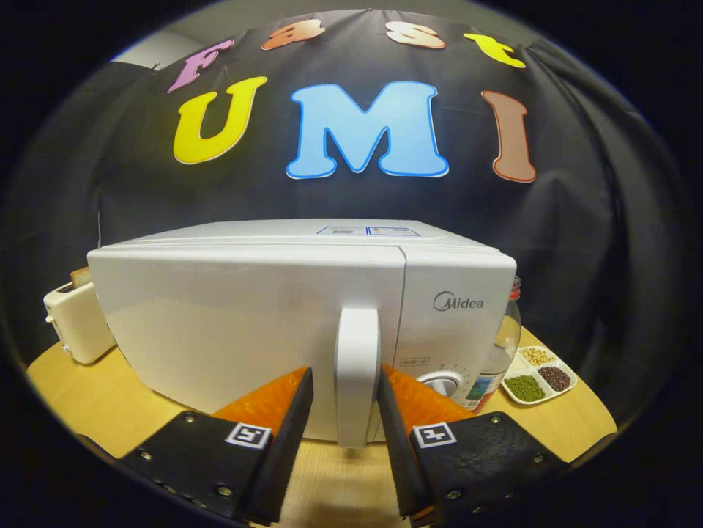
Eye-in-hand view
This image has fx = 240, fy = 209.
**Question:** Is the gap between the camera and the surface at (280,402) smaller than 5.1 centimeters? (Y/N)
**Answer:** N

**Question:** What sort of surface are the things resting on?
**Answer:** A light wooden tabletop

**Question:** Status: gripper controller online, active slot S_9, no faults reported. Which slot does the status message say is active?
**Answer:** The active slot is S_9.

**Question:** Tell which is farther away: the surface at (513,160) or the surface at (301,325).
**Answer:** The surface at (513,160).

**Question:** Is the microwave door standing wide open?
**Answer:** No, the door is closed.

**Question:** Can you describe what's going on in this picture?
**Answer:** A gripper with two black and orange fingers is reaching toward the handle of a white Midea microwave on a light wooden table. A toaster sits to the left, and a bottle and a divided dish of small beans or grains are on the right. Behind them, colourful letters hang on a black cloth backdrop.

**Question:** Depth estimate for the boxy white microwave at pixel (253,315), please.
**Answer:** 12.5 centimeters from the camera.

